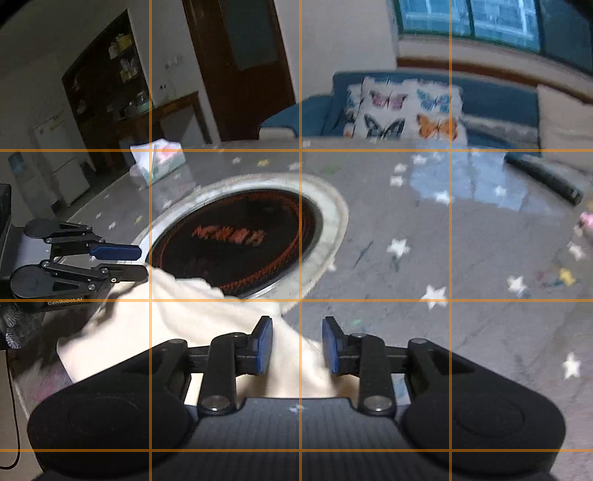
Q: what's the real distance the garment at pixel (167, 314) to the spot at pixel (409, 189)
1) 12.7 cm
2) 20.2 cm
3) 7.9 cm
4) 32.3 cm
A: 4)
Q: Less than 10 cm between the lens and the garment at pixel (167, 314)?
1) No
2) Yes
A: 1)
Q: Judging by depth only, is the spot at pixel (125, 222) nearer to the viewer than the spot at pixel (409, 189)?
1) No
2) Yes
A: 1)
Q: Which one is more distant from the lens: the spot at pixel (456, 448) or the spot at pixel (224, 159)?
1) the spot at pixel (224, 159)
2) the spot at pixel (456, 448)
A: 1)
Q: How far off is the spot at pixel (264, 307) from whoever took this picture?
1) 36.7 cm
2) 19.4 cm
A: 2)
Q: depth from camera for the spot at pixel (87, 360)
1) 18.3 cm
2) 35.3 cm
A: 1)
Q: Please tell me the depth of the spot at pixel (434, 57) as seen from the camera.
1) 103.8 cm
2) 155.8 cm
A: 2)
